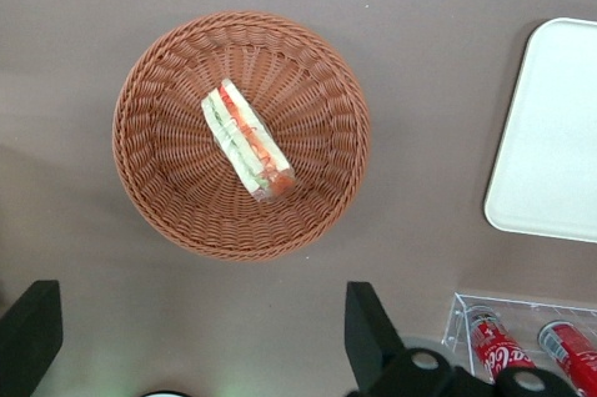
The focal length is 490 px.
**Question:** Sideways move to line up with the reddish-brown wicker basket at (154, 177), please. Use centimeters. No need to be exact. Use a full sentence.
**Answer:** The off-center distance of the reddish-brown wicker basket at (154, 177) from the gripper centerline is 9 centimeters left.

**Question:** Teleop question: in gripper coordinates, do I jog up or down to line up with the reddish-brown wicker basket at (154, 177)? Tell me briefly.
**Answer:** It's down in the gripper's frame.

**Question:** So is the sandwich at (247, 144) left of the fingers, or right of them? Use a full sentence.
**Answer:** With respect to the fingers, the sandwich at (247, 144) is located on the right.

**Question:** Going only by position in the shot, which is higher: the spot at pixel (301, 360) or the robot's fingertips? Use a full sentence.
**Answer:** In the shot, the robot's fingertips appear higher than the spot at pixel (301, 360).

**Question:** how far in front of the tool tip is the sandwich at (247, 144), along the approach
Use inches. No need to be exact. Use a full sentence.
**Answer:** The sandwich at (247, 144) lies ahead of the gripper tips, along the gripper axis, by 13 inches.

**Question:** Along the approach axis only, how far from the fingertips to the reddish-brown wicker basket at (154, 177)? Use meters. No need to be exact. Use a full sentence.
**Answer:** Measured along the approach axis, the fingertips are short of the reddish-brown wicker basket at (154, 177) by 0.43 meters.

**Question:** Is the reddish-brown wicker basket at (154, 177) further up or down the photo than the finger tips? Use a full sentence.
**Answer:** The reddish-brown wicker basket at (154, 177) is further up in the photo.

